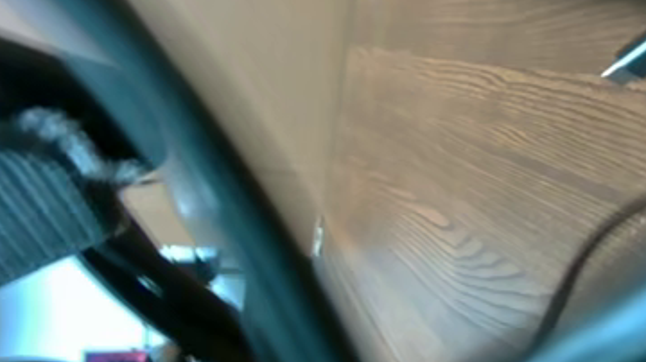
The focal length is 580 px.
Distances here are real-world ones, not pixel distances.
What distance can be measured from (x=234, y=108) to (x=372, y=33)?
27.3 cm

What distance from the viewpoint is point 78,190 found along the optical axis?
72 mm

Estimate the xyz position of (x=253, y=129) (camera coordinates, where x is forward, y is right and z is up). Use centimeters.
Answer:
(102.3, -11.4, 8.7)

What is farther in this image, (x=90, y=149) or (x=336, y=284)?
(x=336, y=284)

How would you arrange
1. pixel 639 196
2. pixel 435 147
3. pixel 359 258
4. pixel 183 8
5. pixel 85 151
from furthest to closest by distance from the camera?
pixel 183 8, pixel 359 258, pixel 435 147, pixel 639 196, pixel 85 151

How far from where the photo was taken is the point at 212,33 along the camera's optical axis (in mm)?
960

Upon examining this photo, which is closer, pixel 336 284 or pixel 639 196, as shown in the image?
pixel 639 196

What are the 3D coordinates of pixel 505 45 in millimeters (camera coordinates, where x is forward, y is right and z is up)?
(520, 168, 125)

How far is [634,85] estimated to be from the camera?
1.190 ft

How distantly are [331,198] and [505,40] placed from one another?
0.538 m

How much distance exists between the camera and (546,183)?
1.455 feet

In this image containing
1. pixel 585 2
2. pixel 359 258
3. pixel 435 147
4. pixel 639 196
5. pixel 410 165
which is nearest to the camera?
pixel 639 196

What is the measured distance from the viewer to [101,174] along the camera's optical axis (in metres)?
0.073

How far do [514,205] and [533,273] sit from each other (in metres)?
0.065

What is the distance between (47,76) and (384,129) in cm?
73.4

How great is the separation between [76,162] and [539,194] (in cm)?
43.3

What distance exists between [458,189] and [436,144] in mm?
78

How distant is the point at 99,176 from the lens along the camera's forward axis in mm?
72

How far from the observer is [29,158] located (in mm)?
69

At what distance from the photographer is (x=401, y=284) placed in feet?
2.303

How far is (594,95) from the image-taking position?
1.308 ft

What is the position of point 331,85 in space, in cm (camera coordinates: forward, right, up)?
(102.1, 1.7, 16.6)

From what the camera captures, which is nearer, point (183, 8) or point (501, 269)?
point (501, 269)
